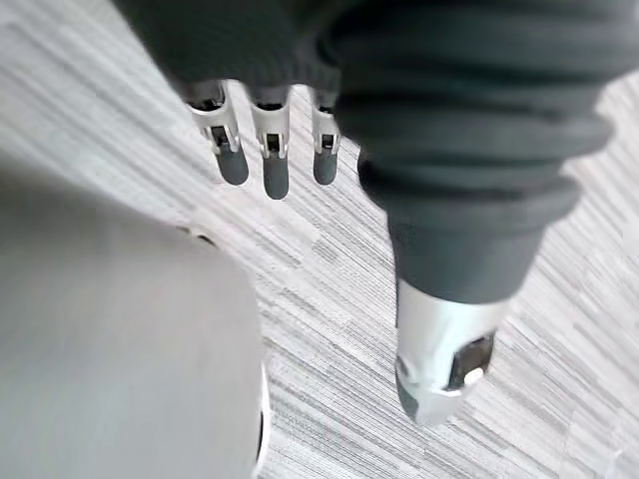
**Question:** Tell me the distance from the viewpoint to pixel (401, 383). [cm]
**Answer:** It's 10.5 centimetres away.

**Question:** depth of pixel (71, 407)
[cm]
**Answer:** Roughly 10.8 centimetres from the viewpoint.

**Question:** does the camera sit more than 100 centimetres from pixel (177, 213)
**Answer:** no

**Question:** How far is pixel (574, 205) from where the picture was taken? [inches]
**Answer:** I'd say 3.4 inches.

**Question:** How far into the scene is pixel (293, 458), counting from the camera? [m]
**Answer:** Maybe 0.557 metres.

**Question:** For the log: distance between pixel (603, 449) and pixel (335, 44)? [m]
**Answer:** Approximately 1.329 metres.

